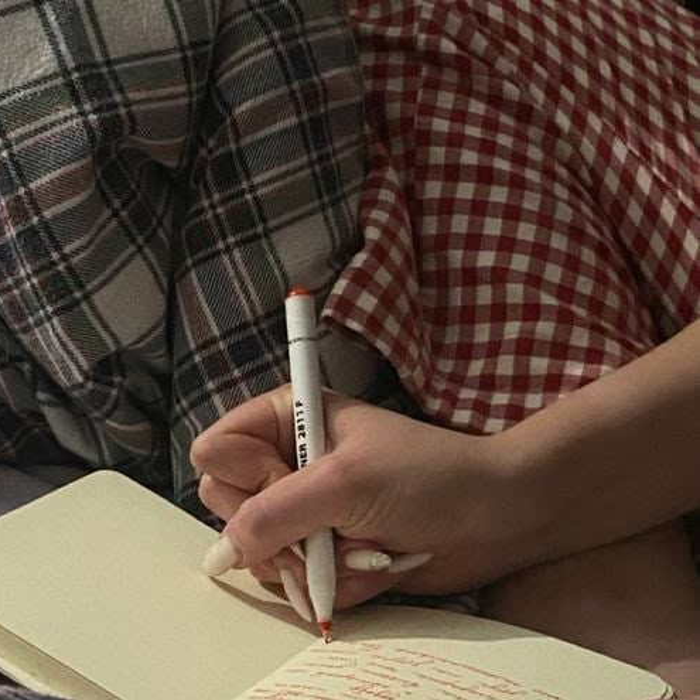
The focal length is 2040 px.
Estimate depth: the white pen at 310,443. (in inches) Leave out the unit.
31.1
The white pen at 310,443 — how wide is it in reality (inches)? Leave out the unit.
0.4
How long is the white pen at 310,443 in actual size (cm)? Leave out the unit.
13.8
